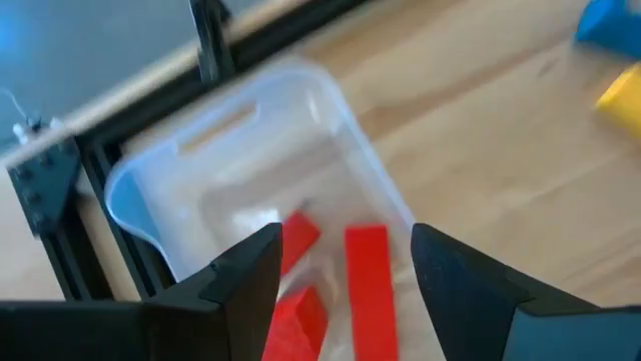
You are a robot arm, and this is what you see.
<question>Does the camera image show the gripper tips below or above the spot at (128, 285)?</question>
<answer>Above.</answer>
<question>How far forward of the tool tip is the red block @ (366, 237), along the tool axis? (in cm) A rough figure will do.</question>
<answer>10</answer>
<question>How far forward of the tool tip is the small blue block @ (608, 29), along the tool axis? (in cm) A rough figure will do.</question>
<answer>14</answer>
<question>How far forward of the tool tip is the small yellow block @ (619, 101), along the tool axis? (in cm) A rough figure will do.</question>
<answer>12</answer>
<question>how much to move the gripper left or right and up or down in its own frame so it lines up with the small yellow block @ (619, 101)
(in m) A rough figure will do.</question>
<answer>right by 0.19 and up by 0.03</answer>
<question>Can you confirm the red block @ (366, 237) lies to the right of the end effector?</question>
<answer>Yes.</answer>
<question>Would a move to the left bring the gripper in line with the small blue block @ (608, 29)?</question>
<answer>No.</answer>
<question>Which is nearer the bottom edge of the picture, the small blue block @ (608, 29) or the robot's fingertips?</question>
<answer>The robot's fingertips.</answer>
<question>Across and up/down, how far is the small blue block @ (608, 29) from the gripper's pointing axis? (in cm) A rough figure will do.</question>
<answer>right by 18 and up by 8</answer>
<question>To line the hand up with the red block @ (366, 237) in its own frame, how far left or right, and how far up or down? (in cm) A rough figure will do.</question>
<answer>right by 2 and down by 5</answer>
